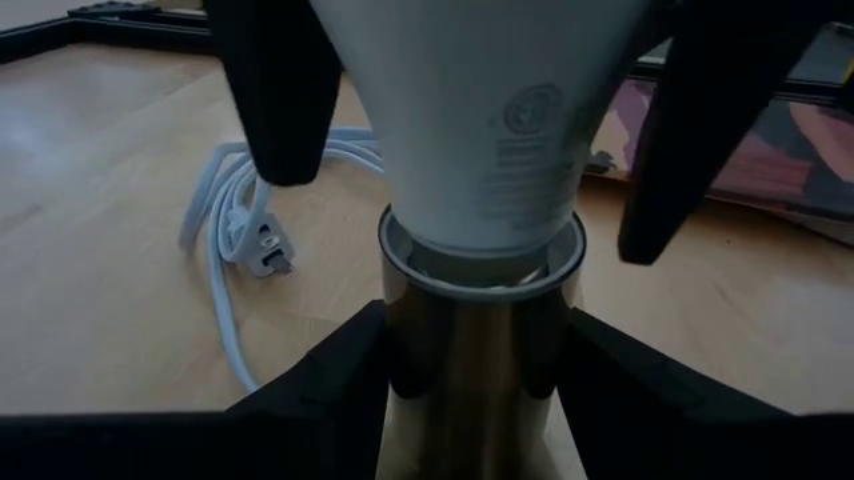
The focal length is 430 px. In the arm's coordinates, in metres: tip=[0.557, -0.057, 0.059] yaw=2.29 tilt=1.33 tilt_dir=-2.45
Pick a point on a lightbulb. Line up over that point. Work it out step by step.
Lightbulb: at (489, 127)
Where the gripper would land: (448, 427)
Error right in the picture ≈ -0.009 m, after correcting for the viewing angle (in raw pixels, the point is right of the landing spot)
Error up in the picture ≈ -0.028 m, after correcting for the viewing angle (in raw pixels, the point is above the landing spot)
Picture right, in the arm's axes = (cos(yaw), sin(yaw)) = (cos(2.29), sin(2.29)) = (-0.659, 0.752)
Picture up, in the arm's axes = (-sin(yaw), cos(yaw)) = (-0.752, -0.659)
Move = error right * picture right + error up * picture up = -0.009 * (-0.659, 0.752) + (-0.028) * (-0.752, -0.659) = (0.027, 0.012) m
Target = tip + move = (0.557, -0.057) + (0.027, 0.012) = (0.584, -0.045) m
Distance to move = sqrt(0.027^2 + 0.012^2) = 0.030 m
Lined up already (within 0.02 m)? 0.030 >= 0.02, so no
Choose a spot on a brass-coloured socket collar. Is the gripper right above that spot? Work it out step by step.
Brass-coloured socket collar: at (474, 332)
Where the gripper would land: (448, 427)
Error right in the picture ≈ -0.005 m, after correcting for the viewing angle (in raw pixels, the point is right of the landing spot)
Error up in the picture ≈ -0.029 m, after correcting for the viewing angle (in raw pixels, the point is above the landing spot)
Picture right, in the arm's axes = (cos(yaw), sin(yaw)) = (cos(2.29), sin(2.29)) = (-0.659, 0.752)
Picture up, in the arm's axes = (-sin(yaw), cos(yaw)) = (-0.752, -0.659)
Move = error right * picture right + error up * picture up = -0.005 * (-0.659, 0.752) + (-0.029) * (-0.752, -0.659) = (0.025, 0.015) m
Target = tip + move = (0.557, -0.057) + (0.025, 0.015) = (0.582, -0.042) m
Distance to move = sqrt(0.025^2 + 0.015^2) = 0.029 m
Lined up (within 0.02 m)? 0.029 >= 0.02, so no
